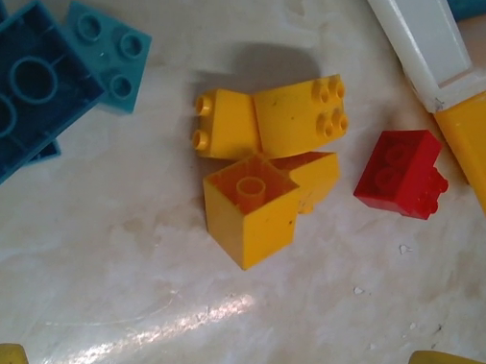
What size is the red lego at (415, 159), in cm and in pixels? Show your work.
Physical span ≈ 5.0 cm
Edge pixels: (391, 210), (428, 132)
Span in the image = √((428 − 391)² + (210 − 132)²) = 86 px
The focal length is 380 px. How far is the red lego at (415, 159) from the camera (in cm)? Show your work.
Distance from the camera = focal length × physical span / span in the image = 380 × 5.0 / 86 = 22.1 cm
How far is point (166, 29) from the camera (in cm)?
17.1
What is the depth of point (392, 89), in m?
0.245
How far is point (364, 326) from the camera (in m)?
0.280
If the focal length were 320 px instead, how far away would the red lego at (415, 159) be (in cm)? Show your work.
Distance from the camera = focal length × physical span / span in the image = 320 × 5.0 / 86 = 18.6 cm
